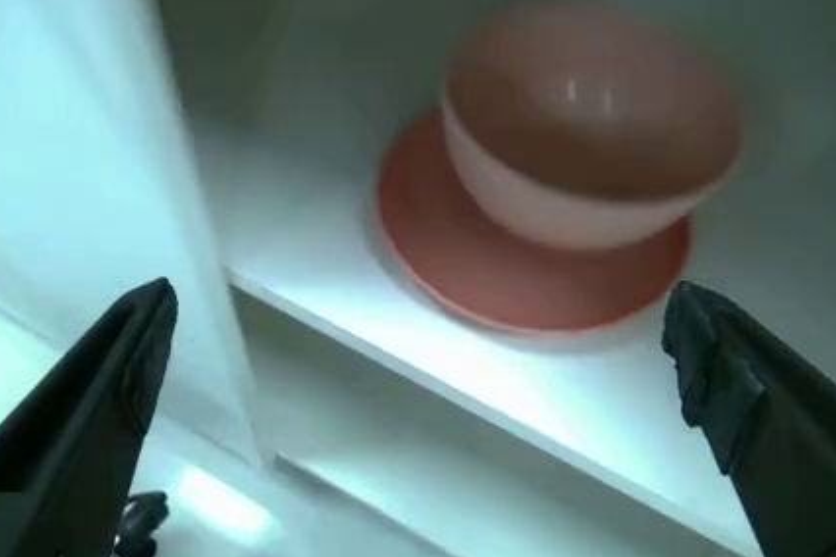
Laying a cloth over one half of the frame, left or right, which half leaves the pink bowl seen at (589,110) covered? -> right
If the robot kept only the right half of the image, would the pink bowl seen at (589,110) still be visible? -> yes
